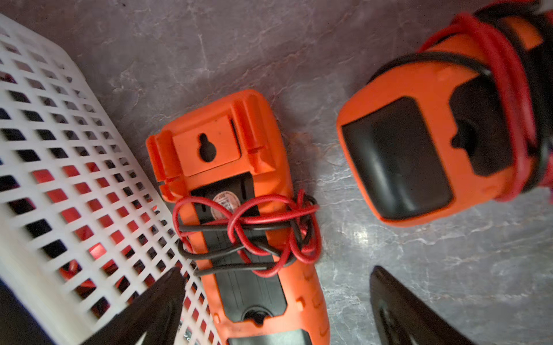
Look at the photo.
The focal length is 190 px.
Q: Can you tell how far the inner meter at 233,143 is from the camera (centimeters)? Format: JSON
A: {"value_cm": 10.6}
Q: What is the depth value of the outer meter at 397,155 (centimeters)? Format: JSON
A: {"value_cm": 9.5}
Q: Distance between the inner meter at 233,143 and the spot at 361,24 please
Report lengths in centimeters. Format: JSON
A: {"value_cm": 10.5}
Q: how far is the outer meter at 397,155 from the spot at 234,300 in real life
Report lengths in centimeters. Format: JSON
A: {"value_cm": 12.0}
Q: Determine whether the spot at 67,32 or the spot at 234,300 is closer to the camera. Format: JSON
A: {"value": "spot at 234,300"}
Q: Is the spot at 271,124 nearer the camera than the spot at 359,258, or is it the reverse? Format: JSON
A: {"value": "spot at 271,124"}
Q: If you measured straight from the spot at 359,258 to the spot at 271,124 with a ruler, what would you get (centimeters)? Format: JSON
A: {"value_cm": 13.0}
